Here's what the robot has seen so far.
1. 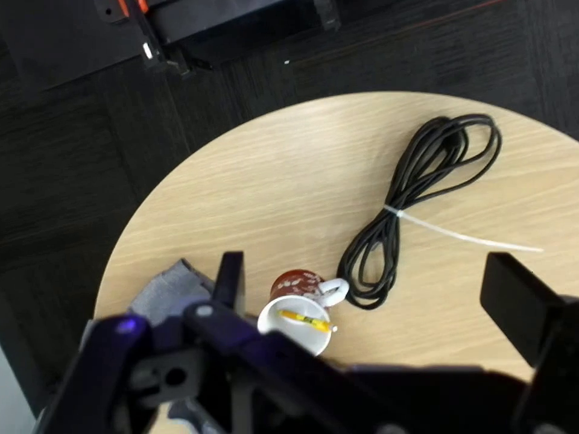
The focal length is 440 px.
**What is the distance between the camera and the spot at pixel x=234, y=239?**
64.5 cm

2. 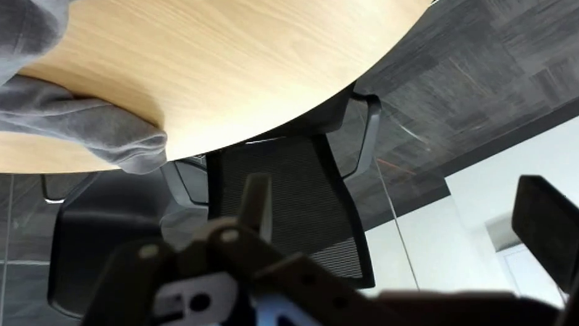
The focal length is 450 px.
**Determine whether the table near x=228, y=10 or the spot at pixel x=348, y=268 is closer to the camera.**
the table near x=228, y=10

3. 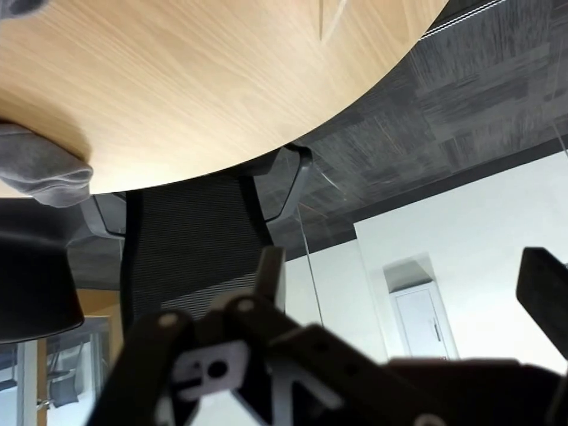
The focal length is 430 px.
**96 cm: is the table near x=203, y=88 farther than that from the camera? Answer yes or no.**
no

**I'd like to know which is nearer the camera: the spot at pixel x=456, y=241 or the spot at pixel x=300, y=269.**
the spot at pixel x=456, y=241

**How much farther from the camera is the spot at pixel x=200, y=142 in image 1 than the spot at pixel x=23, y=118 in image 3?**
104.4 cm

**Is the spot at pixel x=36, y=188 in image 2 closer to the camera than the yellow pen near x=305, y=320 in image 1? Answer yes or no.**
no

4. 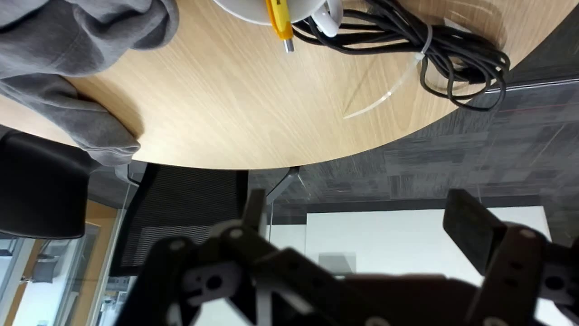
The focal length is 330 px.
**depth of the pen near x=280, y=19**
23.7 cm

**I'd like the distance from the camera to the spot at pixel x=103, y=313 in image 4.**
368.2 cm

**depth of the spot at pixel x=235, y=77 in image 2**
67.5 cm

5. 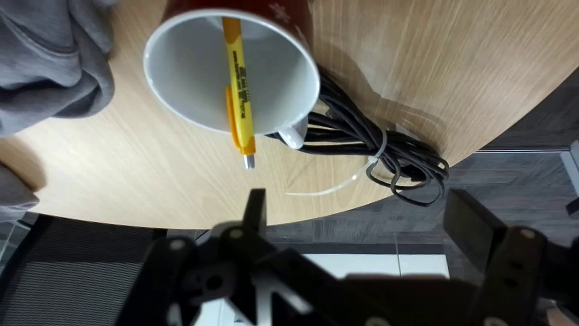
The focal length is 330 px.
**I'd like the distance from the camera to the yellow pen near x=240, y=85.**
20.0 cm

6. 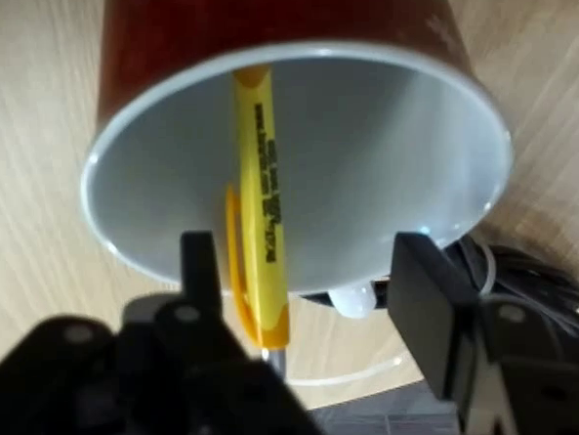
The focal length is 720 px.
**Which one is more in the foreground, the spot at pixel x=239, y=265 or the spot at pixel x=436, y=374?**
the spot at pixel x=436, y=374

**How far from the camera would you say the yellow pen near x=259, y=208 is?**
18.1 cm

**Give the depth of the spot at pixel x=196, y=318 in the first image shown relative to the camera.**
11.1 cm

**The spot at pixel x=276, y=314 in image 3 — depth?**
11.2 cm

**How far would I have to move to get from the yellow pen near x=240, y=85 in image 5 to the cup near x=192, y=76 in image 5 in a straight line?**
3.0 cm

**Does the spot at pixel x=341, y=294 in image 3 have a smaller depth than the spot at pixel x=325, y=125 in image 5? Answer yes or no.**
no

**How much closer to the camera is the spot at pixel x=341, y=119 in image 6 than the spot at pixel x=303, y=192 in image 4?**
300.7 cm

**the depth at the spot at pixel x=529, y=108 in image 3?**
238.7 cm

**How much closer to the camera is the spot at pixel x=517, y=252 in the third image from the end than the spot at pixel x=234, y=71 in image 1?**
144.0 cm

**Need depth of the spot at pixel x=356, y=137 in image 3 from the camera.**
235.7 cm

